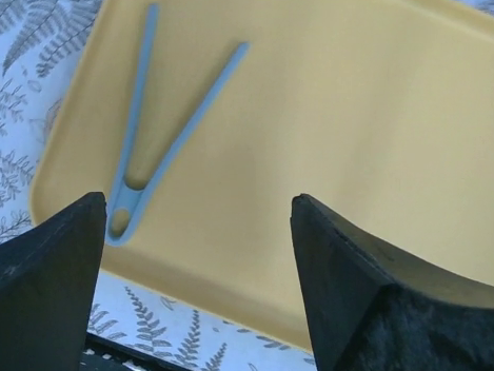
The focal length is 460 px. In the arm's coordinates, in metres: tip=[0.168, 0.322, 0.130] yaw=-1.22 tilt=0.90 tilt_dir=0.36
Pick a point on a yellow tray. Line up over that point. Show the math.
Yellow tray: pixel (402, 102)
Where the gripper would land: (202, 184)
Gap right in the image ≈ 0.121 m
Gap up in the image ≈ 0.048 m
Image right, in the arm's axes = (cos(yaw), sin(yaw)) = (cos(-1.22), sin(-1.22)) = (0.344, -0.939)
Image up, in the arm's axes = (-sin(yaw), cos(yaw)) = (0.939, 0.344)
Move = gap right × image right + gap up × image up = 0.121 × (0.344, -0.939) + 0.048 × (0.939, 0.344) = (0.087, -0.097) m
Goal = tip + move = (0.168, 0.322) + (0.087, -0.097) = (0.255, 0.225) m
Length of the move = √(0.087² + (-0.097)²) = 0.130 m
Lined up before moving (within 0.02 m)? 0.130 ≥ 0.02, so no
